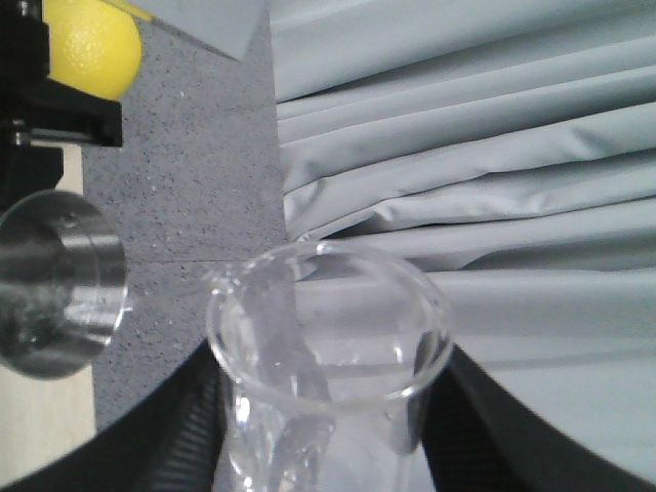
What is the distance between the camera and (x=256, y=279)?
11.2 centimetres

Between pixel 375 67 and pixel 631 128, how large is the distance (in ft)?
0.936

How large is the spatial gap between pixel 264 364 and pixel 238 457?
0.022 m

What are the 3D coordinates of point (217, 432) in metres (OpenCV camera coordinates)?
(-0.023, 0.039, 0.101)

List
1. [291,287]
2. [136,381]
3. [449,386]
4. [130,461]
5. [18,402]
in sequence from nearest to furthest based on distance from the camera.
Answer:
[130,461], [449,386], [291,287], [18,402], [136,381]

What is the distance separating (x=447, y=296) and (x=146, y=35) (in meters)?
0.390

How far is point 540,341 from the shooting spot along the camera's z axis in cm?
55.7

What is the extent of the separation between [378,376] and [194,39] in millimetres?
96

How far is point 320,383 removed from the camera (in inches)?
5.32

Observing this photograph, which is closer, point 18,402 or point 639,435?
point 18,402

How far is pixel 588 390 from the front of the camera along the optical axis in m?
0.548

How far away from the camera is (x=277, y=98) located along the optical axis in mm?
650

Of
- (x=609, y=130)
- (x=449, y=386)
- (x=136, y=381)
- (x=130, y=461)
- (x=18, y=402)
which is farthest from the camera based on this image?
(x=609, y=130)

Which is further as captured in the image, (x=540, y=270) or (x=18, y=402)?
(x=540, y=270)

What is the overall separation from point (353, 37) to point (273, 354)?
560 millimetres

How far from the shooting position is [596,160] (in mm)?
520

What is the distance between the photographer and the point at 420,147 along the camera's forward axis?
1.927 feet

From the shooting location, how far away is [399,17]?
0.596 m

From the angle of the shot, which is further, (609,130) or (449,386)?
(609,130)

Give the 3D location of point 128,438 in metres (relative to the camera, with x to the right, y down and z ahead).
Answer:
(-0.030, 0.030, 0.075)

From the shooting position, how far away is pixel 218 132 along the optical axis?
512mm

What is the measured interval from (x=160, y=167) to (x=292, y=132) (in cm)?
24.6

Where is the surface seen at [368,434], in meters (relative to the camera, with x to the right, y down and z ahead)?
(0.008, 0.042, 0.106)
